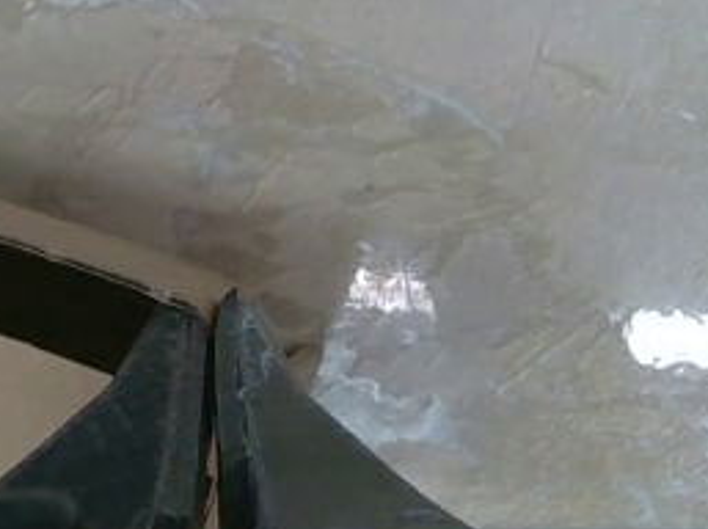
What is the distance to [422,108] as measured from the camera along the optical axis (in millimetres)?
276

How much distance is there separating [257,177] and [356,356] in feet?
0.178

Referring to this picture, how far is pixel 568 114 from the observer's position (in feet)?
0.892

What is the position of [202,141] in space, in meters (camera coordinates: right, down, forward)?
(-0.040, -0.033, 0.284)

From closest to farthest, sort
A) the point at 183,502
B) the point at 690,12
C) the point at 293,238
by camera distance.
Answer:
the point at 183,502
the point at 690,12
the point at 293,238

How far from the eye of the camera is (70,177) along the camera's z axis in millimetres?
291

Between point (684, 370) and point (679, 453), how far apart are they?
22 mm

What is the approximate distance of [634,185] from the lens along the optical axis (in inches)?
10.78

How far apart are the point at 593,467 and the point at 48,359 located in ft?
0.565

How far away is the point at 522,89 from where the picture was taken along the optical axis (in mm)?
272

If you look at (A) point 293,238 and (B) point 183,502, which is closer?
(B) point 183,502

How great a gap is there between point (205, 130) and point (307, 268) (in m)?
0.045

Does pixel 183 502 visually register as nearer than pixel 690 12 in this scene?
Yes

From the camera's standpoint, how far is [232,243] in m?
0.289

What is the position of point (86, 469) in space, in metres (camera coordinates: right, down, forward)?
(-0.021, 0.016, 0.086)

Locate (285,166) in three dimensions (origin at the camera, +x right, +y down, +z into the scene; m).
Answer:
(-0.018, -0.026, 0.283)

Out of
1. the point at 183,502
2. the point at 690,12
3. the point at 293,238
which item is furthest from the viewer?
the point at 293,238

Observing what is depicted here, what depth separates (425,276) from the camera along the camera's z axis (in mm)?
285

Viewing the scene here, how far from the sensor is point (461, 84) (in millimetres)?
273

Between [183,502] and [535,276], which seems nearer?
[183,502]

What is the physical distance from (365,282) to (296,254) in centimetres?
1.9

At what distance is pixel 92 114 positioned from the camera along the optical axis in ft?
0.940

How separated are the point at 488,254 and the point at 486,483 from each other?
0.061 metres
